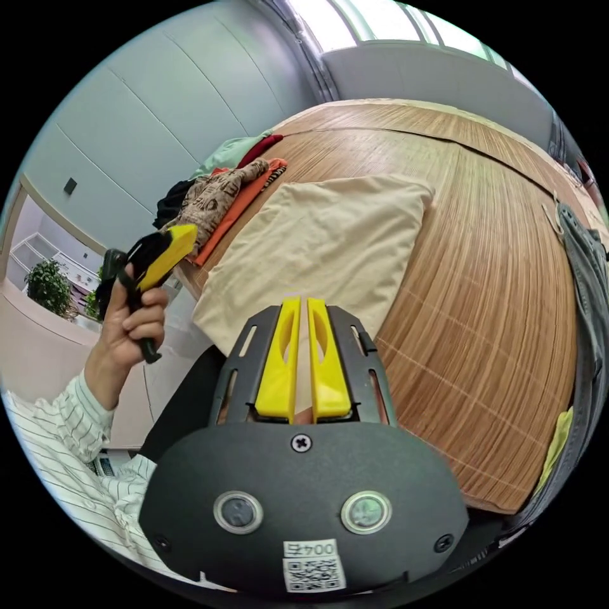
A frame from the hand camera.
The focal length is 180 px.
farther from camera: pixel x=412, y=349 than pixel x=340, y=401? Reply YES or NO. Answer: YES.
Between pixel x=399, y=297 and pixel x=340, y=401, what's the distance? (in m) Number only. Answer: 0.175
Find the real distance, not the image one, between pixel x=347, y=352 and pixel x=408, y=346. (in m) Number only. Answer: 0.137
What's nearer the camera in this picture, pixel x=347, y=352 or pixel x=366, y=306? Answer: pixel x=347, y=352
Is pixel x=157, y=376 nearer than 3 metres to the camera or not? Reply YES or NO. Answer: YES.
